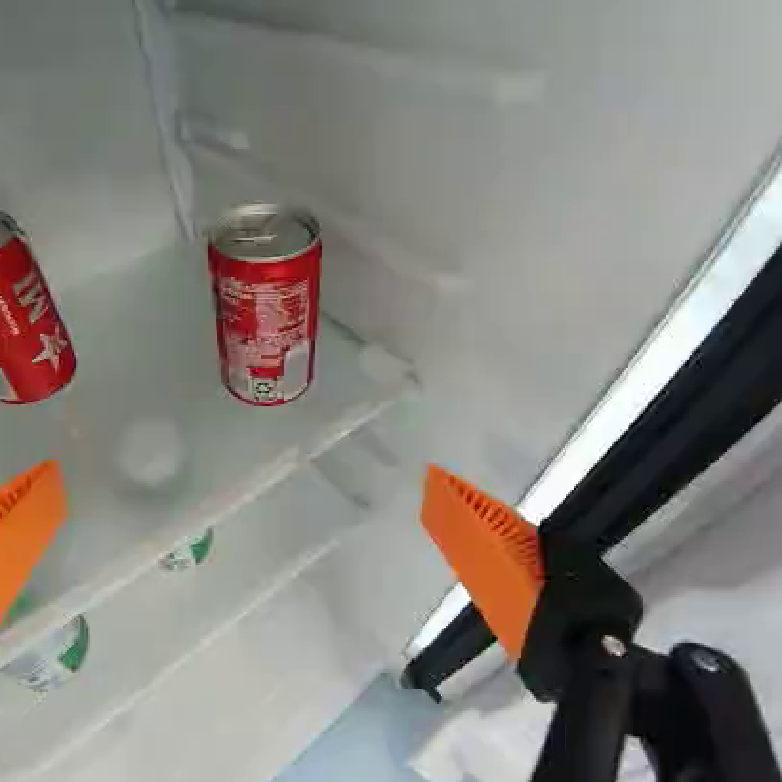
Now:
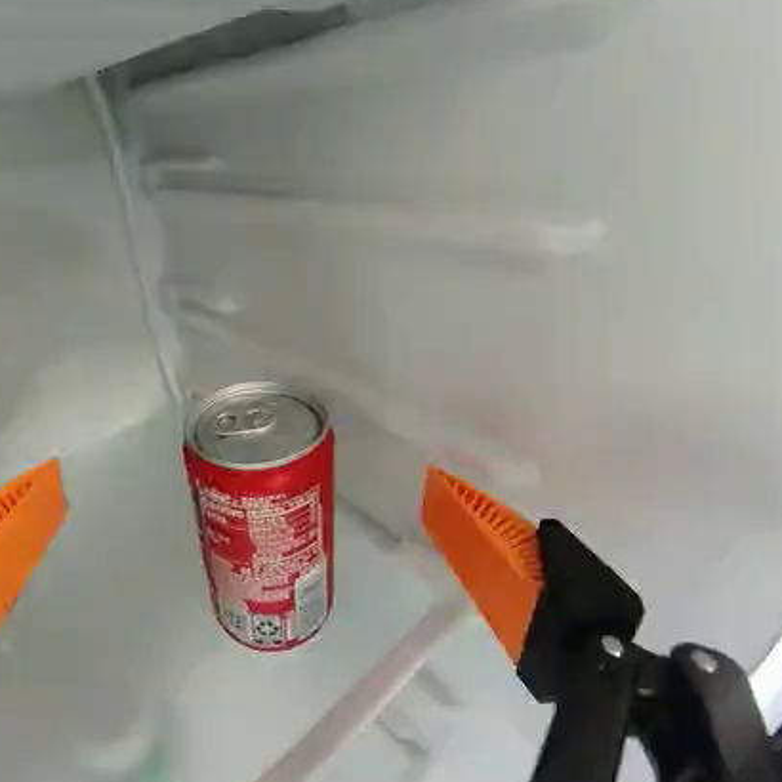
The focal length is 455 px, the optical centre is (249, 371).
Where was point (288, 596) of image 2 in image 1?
[280, 363]
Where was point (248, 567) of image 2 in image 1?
[253, 339]
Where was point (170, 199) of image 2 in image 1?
[187, 23]
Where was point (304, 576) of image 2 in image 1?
[292, 350]
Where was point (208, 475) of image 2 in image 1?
[227, 268]
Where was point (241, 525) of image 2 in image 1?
[250, 306]
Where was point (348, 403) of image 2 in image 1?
[331, 227]
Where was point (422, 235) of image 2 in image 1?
[410, 76]
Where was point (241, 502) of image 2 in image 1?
[251, 288]
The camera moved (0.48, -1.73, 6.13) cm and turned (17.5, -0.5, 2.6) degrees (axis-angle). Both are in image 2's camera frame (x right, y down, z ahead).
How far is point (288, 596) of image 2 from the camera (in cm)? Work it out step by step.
In image 1: (280, 363)
Lens distortion: small
Corrected for the turn = (280, 363) rotated by (-17.5, 0.5, -2.6) degrees = (288, 504)
Disparity in y = 504 - 596 = -92 px
Pixels from centre = 504 - 371 = 133 px
Depth = (focal length · move down - pixels from centre · move ahead) / disparity = (455 · (-1.73) - 133 · 6.13) / (-92) = (-787.15 - 815.29) / (-92) = -1602.44 / (-92) = 17.4 cm
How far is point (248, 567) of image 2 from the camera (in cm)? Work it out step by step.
In image 1: (253, 339)
Lens distortion: small
Corrected for the turn = (253, 339) rotated by (-17.5, 0.5, -2.6) degrees = (259, 480)
Disparity in y = 480 - 567 = -87 px
Pixels from centre = 480 - 371 = 109 px
Depth = (focal length · move down - pixels from centre · move ahead) / disparity = (455 · (-1.73) - 109 · 6.13) / (-87) = (-787.15 - 668.17) / (-87) = -1455.32 / (-87) = 16.7 cm
